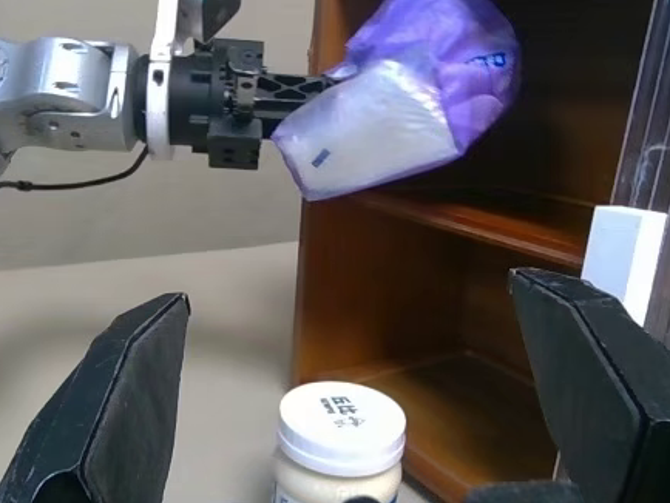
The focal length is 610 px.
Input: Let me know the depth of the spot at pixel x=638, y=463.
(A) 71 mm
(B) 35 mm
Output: (A) 71 mm
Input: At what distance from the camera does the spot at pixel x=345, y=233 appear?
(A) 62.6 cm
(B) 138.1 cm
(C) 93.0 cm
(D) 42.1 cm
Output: (D) 42.1 cm
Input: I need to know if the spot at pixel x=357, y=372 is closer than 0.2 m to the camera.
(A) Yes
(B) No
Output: (B) No
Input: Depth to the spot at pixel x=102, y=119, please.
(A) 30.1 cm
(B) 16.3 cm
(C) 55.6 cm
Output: (A) 30.1 cm
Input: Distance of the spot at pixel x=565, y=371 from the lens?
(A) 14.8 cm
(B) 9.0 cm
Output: (B) 9.0 cm
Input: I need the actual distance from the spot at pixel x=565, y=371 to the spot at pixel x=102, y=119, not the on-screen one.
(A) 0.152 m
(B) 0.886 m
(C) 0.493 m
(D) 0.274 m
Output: (D) 0.274 m
